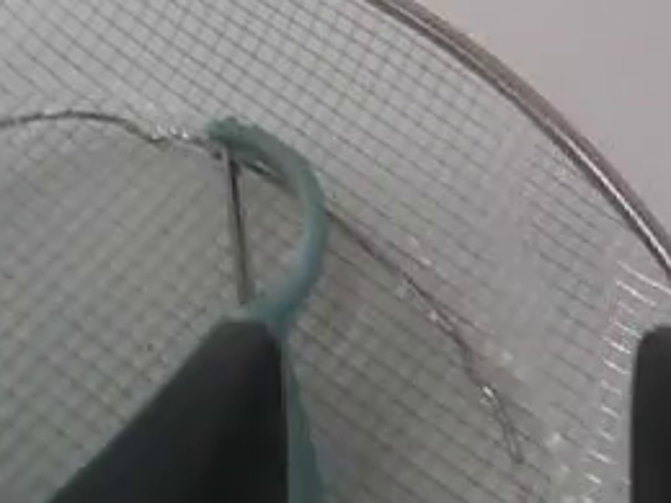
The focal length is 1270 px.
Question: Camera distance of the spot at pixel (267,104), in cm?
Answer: around 41.6 cm

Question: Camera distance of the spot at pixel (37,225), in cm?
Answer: around 40.5 cm

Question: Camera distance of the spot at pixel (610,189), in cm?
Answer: around 35.5 cm

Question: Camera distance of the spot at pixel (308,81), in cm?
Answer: around 41.0 cm

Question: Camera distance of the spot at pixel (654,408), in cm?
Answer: around 10.8 cm

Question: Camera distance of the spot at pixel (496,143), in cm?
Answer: around 38.6 cm

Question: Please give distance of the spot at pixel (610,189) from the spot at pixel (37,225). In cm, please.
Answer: around 17.6 cm

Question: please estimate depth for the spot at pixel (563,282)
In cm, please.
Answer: around 37.7 cm

